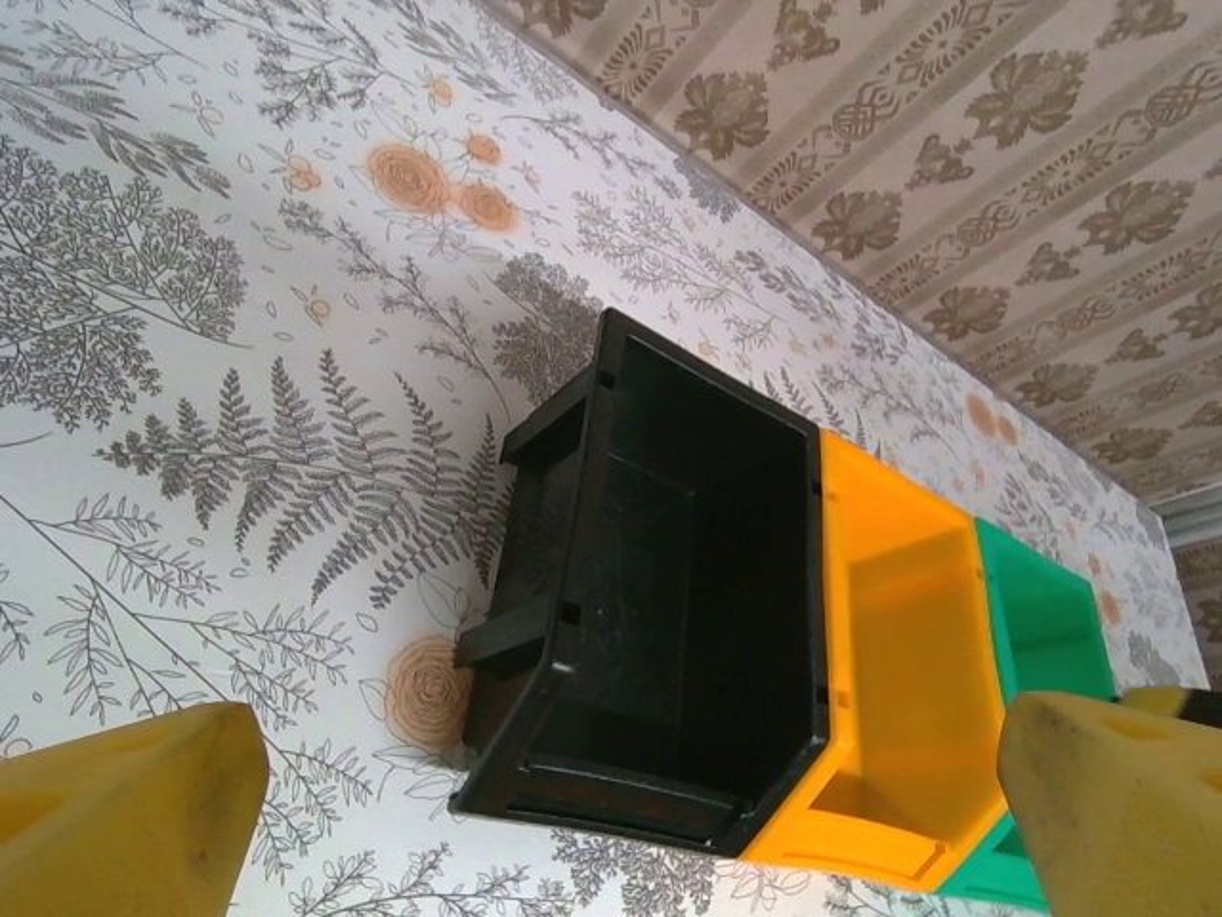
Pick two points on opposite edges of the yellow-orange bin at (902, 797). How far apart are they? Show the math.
Physical span: about 18.2 cm
Edge pixels: (865, 878), (936, 495)
Span in pixels = sqrt((936 - 865)^2 + (878 - 495)^2) = 390 px
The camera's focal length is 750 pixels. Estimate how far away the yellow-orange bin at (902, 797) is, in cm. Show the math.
Depth = focal length * physical span / span in pixels = 750 * 18.2 / 390 = 35.0 cm
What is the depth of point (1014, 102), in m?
0.483
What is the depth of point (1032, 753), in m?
0.088
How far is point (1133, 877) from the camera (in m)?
0.071
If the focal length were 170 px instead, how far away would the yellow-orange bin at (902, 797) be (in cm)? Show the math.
Depth = focal length * physical span / span in pixels = 170 * 18.2 / 390 = 7.9 cm
